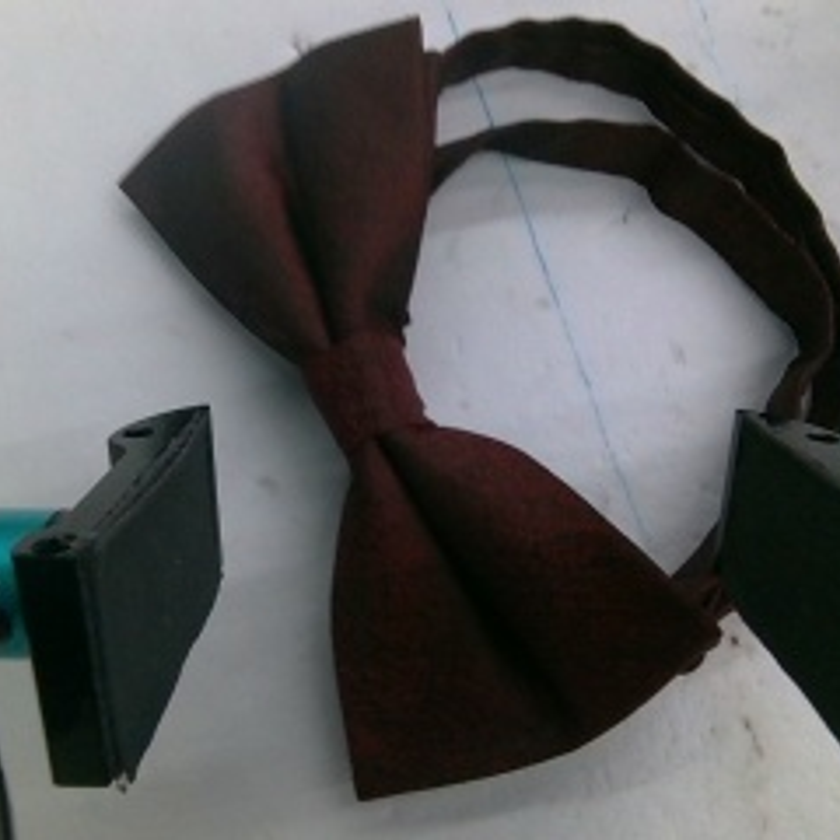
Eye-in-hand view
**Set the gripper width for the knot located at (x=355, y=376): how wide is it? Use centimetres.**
1.3cm

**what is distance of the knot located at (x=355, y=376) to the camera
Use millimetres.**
102mm

